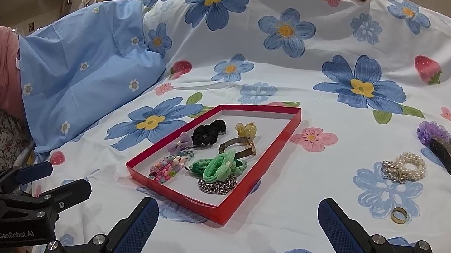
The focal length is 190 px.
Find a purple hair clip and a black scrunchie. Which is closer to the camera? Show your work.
Purple hair clip: at (183, 142), depth ≈ 34.0 cm
Black scrunchie: at (205, 135), depth ≈ 38.0 cm
Comparison: 34.0 < 38.0
Closer: purple hair clip
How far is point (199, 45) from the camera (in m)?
0.654
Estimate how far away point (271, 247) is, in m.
0.153
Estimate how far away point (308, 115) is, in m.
0.383
